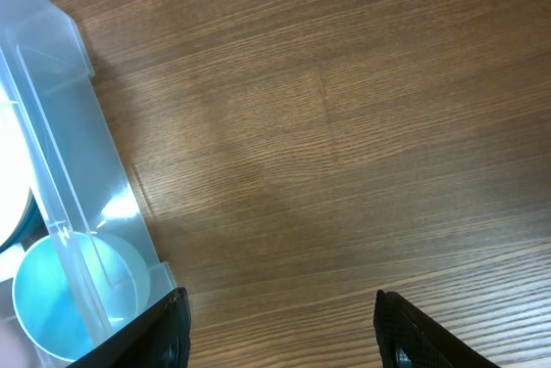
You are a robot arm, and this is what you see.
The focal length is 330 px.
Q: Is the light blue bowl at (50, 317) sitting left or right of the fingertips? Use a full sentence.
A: Horizontally, the light blue bowl at (50, 317) is offset from the gripper to the left.
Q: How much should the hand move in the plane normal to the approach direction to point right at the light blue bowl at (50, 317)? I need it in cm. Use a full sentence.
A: The in-plane displacement from the gripper axis to the light blue bowl at (50, 317) amounts to 22.0 cm to the left and 16.5 cm down.
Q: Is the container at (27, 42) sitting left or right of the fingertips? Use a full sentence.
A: Horizontally, the container at (27, 42) is offset from the gripper to the left.
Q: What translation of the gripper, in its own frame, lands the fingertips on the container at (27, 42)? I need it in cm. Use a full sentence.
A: In the gripper's frame, the offset from the fingertips to the container at (27, 42) is 19.9 cm to the left, 6.5 cm up and 19.4 cm forward.
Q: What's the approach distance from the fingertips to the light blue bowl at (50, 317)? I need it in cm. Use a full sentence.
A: The remaining forward travel before the fingers are even with the light blue bowl at (50, 317) is 14.8 cm.
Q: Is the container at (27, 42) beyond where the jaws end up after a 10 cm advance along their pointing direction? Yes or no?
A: Yes
